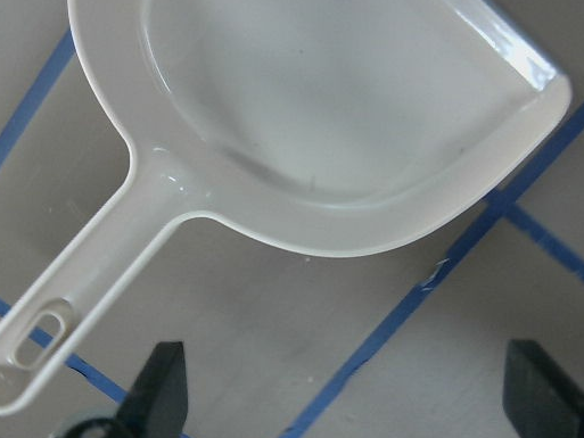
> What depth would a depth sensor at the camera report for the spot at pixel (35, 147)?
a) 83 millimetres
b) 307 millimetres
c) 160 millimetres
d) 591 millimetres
b
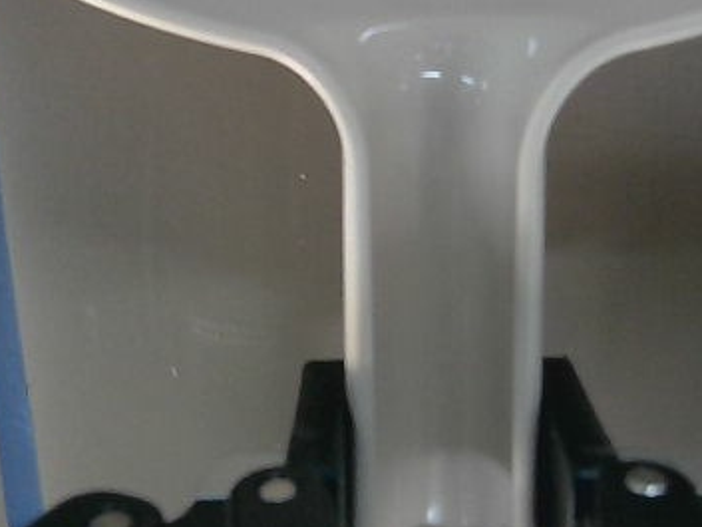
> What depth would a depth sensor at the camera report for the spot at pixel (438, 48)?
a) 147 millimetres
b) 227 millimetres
a
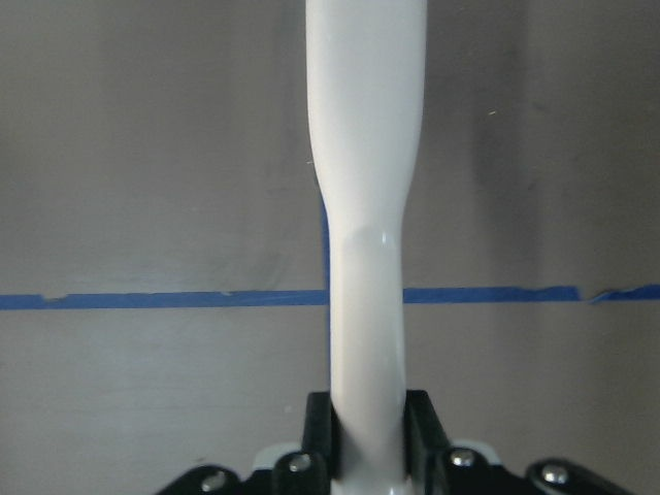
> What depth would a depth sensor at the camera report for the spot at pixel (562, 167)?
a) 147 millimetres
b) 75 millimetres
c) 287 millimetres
c
